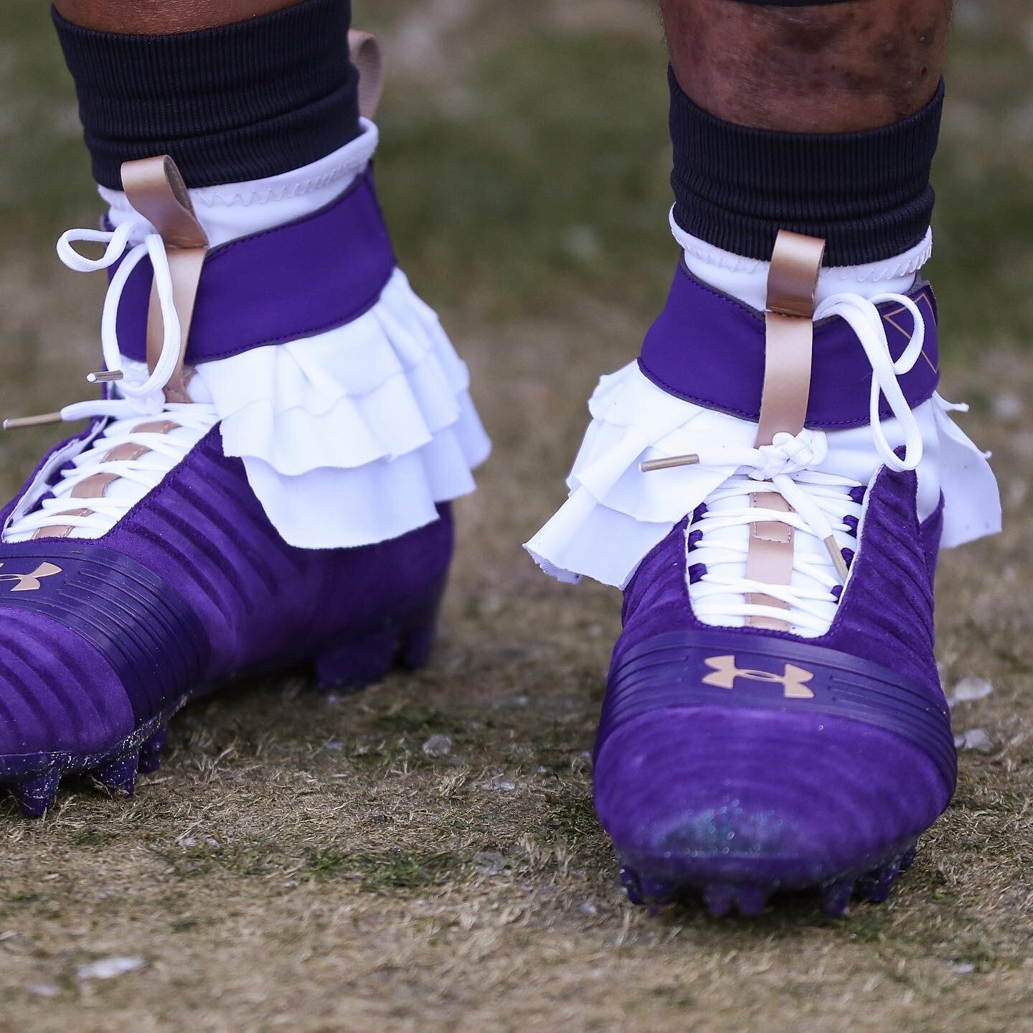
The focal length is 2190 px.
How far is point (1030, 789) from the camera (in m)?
0.770
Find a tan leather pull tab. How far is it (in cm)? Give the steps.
Pixel: (783, 400)
Opposite edges: (762, 627), (795, 232)
Apparent size = √((795 − 762)² + (627 − 232)²) = 396 px
Actual size ≈ 13.0 cm
Depth = focal length × actual size / apparent size = 2190 × 13.0 / 396 = 71.9 cm
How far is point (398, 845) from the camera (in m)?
0.712
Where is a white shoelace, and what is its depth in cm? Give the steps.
Pixel: (800, 492)
Opposite edges: (725, 622), (911, 303)
Apparent size = √((911 − 725)² + (622 − 303)²) = 369 px
Actual size ≈ 12.2 cm
Depth = focal length × actual size / apparent size = 2190 × 12.2 / 369 = 72.4 cm
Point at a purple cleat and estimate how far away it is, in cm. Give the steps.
Pixel: (770, 591)
Opposite edges: (755, 911), (786, 234)
Apparent size = √((786 − 755)² + (911 − 234)²) = 678 px
Actual size ≈ 22.1 cm
Depth = focal length × actual size / apparent size = 2190 × 22.1 / 678 = 71.4 cm
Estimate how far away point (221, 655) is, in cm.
77.4
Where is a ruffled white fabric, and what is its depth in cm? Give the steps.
Pixel: (661, 499)
Opposite edges: (570, 487), (983, 462)
Apparent size = √((983 − 570)² + (487 − 462)²) = 414 px
Actual size ≈ 14.3 cm
Depth = focal length × actual size / apparent size = 2190 × 14.3 / 414 = 75.6 cm
